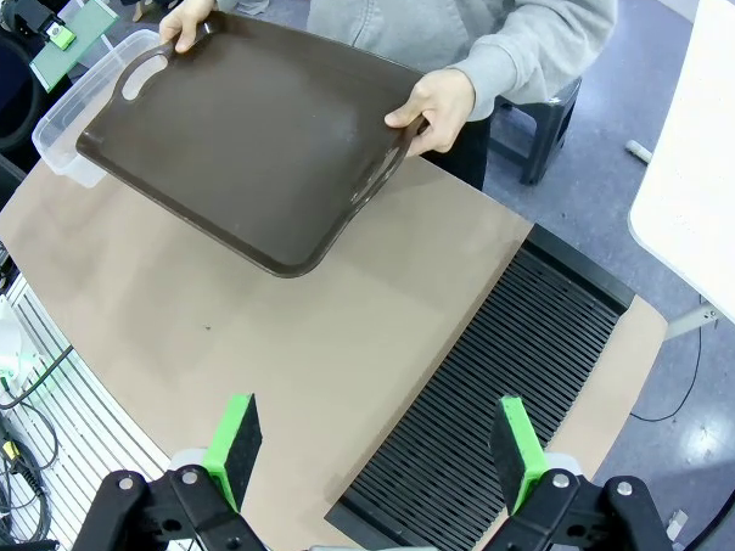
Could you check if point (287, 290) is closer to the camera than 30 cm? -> No.
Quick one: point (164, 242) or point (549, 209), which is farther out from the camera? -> Point (549, 209).
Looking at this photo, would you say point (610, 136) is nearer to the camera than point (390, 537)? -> No.
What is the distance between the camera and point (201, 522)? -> About 8.0 cm.
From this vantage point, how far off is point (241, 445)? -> About 11.9 cm.
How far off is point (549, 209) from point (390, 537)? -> About 142.7 cm.
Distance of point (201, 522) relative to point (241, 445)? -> About 4.0 cm.
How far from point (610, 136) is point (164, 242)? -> About 184.7 cm.
